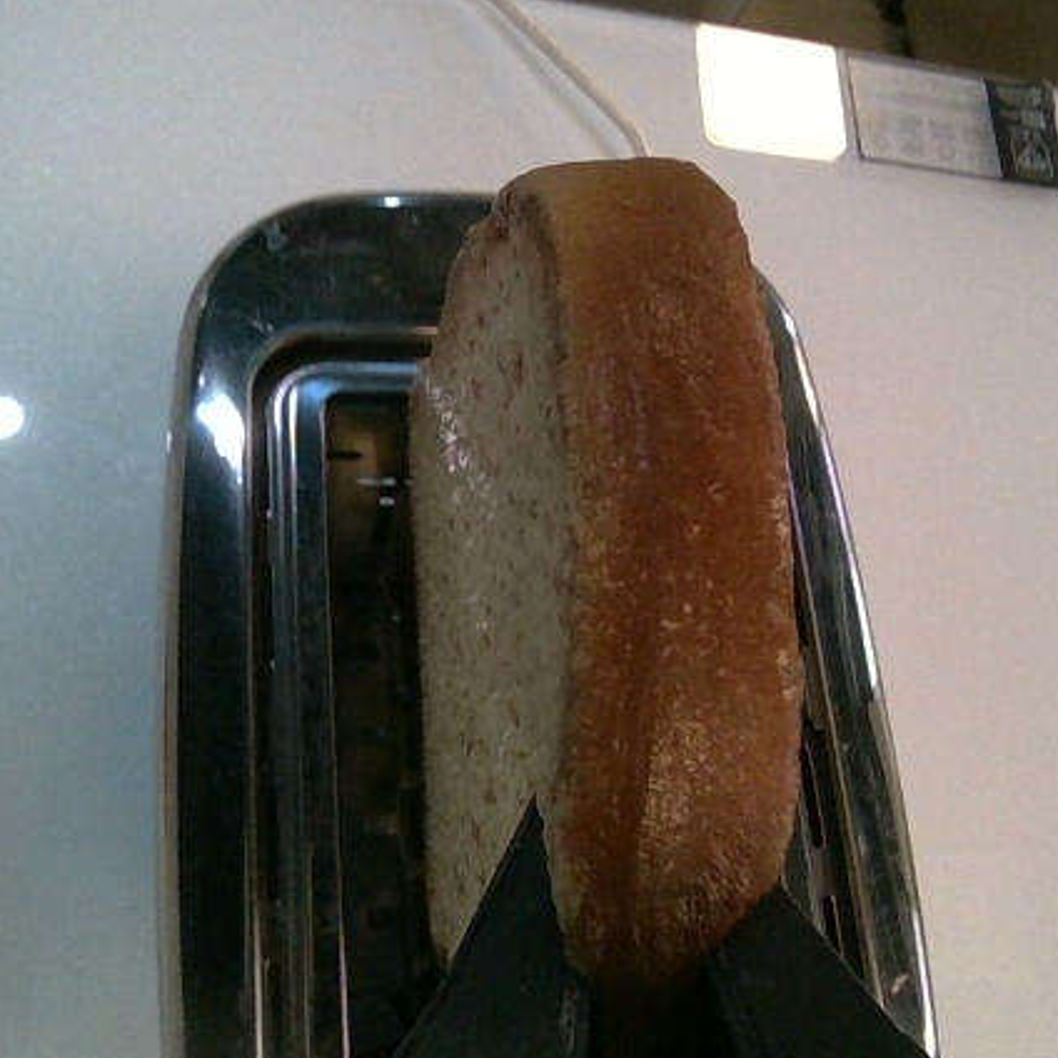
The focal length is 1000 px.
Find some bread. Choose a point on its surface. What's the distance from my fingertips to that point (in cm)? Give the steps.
Where the fingertips would meet: at (613, 791), depth ~ 10.0 cm
Bread: at (612, 674), depth ~ 7.1 cm
Ahead = object depth - fingertip depth = 7.1 - 10.0 = -2.9 cm
Right of the fingertips ~ -0.2 cm
Down from the fingertips ~ -1.5 cm
Total distance = sqrt(ahead**2 + right**2 + down**2) = sqrt((-2.9)**2 + (-0.2)**2 + (-1.5)**2) = 3.3 cm
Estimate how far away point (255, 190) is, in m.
0.443
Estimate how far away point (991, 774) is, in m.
0.442
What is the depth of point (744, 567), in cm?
7.4
